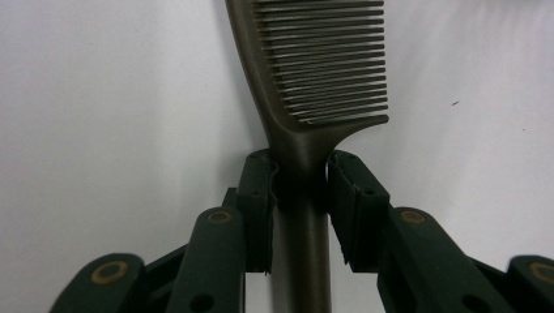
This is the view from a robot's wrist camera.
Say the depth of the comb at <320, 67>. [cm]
7.7cm.

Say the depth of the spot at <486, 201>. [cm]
13.9cm.

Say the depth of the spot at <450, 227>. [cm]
13.9cm.

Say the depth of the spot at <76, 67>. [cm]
8.3cm.

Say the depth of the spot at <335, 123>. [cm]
8.2cm.

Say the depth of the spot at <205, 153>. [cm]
10.1cm.

